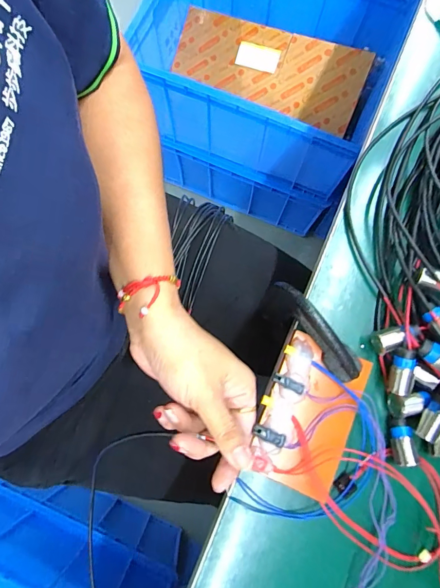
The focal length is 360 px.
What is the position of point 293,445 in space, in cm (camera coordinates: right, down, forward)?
(5.8, 12.0, 29.0)

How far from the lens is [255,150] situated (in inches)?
32.68

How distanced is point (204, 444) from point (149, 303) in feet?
0.378

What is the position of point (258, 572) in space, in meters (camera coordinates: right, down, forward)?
(0.029, 0.214, 0.281)

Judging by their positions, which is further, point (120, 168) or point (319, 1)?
point (319, 1)

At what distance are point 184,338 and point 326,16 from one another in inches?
36.70

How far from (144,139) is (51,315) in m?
0.168

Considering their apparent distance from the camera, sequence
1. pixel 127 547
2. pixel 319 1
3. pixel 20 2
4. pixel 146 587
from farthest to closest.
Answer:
1. pixel 319 1
2. pixel 127 547
3. pixel 146 587
4. pixel 20 2

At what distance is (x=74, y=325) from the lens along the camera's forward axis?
0.263 meters

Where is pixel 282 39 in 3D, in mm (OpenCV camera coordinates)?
(145, -589, 846)

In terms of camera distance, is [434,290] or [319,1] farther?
[319,1]

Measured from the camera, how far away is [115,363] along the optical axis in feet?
1.442

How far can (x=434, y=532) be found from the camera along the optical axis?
0.281 m

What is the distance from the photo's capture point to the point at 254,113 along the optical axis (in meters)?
0.711

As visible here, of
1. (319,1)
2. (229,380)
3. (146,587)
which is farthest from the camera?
(319,1)

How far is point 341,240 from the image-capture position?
343 mm

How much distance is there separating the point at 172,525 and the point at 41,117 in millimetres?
1014

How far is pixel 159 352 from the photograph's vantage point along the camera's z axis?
0.265 m

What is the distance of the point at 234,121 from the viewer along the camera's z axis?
75.6 cm

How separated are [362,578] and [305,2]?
3.466 feet

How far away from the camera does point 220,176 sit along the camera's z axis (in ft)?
3.362

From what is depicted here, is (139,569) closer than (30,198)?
No

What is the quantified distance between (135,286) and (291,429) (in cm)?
16.8
